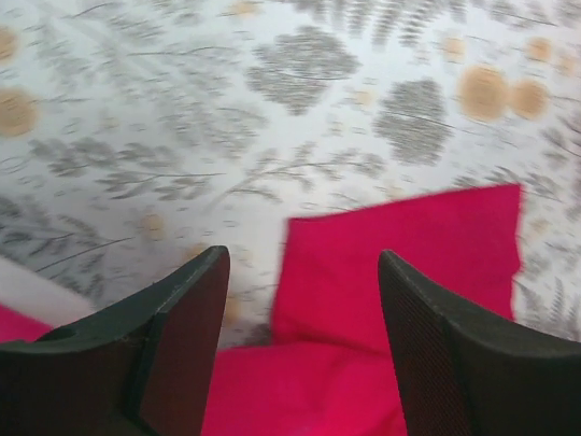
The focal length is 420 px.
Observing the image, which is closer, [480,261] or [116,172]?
[116,172]

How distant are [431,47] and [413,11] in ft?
0.093

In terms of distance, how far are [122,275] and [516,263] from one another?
0.979ft

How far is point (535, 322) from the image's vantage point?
1.146 feet

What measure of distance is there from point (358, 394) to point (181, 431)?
0.773 ft

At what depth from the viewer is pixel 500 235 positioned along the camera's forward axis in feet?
1.078

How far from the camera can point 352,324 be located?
0.309 meters

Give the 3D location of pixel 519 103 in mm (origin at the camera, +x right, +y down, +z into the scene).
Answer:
(176, -88, 315)

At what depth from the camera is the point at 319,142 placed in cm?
29.0

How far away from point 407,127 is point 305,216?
98mm

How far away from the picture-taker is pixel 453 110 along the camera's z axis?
0.305 m

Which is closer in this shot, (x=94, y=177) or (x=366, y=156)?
(x=94, y=177)

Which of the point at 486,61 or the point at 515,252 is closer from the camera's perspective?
the point at 486,61

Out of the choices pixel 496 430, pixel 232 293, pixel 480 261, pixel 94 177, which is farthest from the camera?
pixel 480 261

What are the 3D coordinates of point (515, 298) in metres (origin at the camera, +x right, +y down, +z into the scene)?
(0.186, 0.067, 0.342)

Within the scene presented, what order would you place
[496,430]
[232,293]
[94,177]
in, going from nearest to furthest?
1. [496,430]
2. [94,177]
3. [232,293]

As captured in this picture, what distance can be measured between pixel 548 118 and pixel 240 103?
0.787 feet

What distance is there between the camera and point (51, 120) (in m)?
0.256

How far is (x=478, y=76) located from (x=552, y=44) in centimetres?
6.9

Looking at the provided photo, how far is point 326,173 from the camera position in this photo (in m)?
0.294

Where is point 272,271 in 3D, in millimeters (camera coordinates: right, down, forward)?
(-12, 38, 298)

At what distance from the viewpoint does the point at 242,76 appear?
27.4 centimetres

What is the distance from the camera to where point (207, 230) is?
0.936 feet
